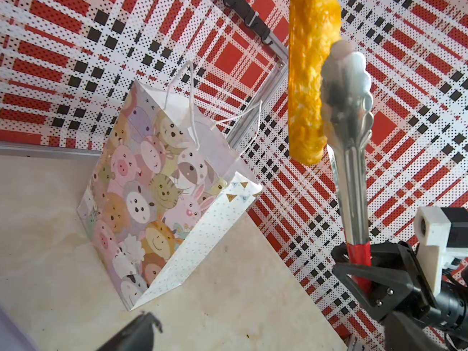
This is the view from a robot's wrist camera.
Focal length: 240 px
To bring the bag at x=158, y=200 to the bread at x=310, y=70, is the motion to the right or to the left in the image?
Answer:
right
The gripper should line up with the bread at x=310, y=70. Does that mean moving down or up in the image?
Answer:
up
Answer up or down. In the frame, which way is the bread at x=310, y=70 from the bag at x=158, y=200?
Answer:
up
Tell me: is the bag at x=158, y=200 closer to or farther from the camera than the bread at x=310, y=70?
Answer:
farther
